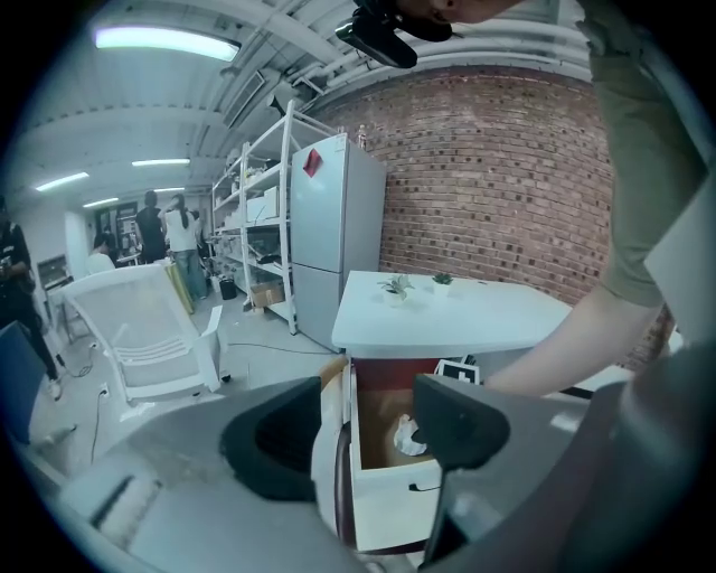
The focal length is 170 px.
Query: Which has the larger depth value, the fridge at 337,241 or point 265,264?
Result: point 265,264
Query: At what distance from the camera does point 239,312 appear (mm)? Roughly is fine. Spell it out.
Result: one thousand six hundred sixty-two millimetres
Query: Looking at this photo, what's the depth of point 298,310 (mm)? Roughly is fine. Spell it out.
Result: one thousand three hundred forty-five millimetres
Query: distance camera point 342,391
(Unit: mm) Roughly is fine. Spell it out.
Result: three hundred fifty-nine millimetres
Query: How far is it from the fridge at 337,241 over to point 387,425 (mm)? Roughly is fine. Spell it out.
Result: eight hundred seventy-nine millimetres
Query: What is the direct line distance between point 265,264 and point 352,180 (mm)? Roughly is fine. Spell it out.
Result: one thousand seventy-seven millimetres
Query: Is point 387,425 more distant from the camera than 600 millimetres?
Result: nope
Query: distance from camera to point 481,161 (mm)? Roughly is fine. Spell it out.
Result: eight hundred five millimetres
